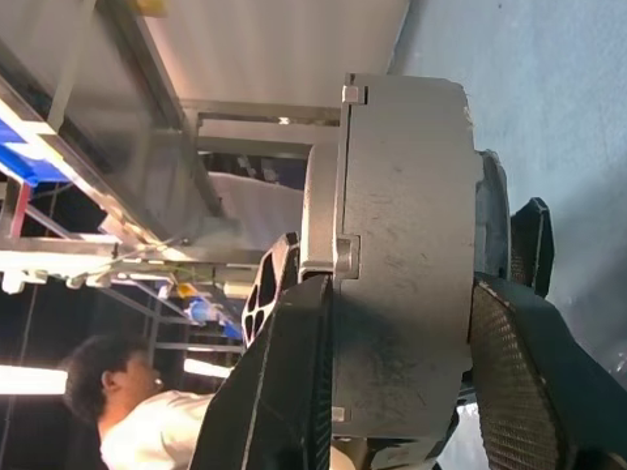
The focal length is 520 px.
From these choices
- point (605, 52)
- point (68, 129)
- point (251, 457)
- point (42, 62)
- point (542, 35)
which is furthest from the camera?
point (68, 129)

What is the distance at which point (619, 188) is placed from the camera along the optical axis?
19.8 centimetres

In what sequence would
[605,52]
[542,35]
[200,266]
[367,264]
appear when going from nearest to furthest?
[367,264], [605,52], [542,35], [200,266]

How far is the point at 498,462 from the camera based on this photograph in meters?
0.078

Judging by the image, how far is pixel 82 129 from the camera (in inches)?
25.32

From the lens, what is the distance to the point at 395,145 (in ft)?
0.326

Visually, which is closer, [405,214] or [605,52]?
[405,214]

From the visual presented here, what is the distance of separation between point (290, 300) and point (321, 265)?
17mm

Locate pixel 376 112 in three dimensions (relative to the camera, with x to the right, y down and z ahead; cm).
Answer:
(1.3, -2.5, 10.4)

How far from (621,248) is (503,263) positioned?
4.66 inches

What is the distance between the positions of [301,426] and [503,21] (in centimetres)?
35.2

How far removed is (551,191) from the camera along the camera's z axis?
25.7cm

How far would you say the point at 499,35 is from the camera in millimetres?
349

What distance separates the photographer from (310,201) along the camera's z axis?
10.8cm

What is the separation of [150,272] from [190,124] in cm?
30.7

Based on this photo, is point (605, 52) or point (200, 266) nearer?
point (605, 52)

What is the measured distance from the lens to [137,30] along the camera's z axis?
0.776m

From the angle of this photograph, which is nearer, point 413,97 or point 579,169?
point 413,97

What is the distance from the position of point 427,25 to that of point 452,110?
54.1 cm

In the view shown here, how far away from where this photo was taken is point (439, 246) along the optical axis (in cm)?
9.1

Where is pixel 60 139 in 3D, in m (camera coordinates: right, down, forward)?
(-0.279, -0.106, 0.579)

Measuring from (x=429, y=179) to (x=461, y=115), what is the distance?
1.8cm

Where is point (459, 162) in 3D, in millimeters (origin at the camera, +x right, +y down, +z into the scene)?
(28, -14, 97)
